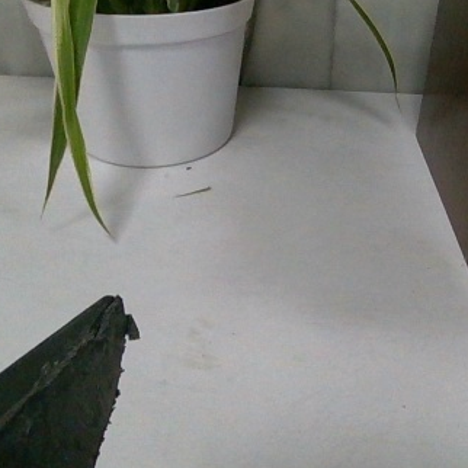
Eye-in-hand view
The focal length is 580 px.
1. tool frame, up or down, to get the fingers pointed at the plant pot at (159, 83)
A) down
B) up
A)
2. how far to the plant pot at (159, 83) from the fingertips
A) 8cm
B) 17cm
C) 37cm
C)
